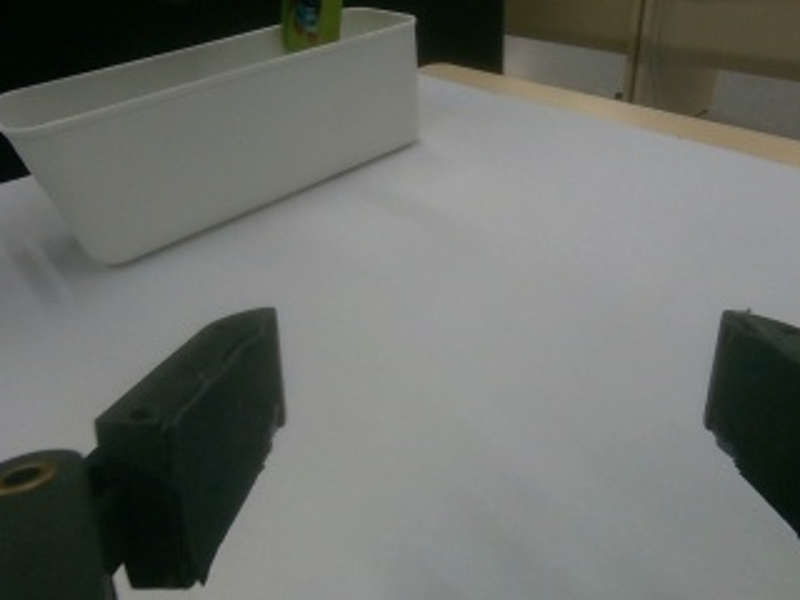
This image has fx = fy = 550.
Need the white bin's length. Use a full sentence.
Physically, the white bin is about 25.5 cm in length.

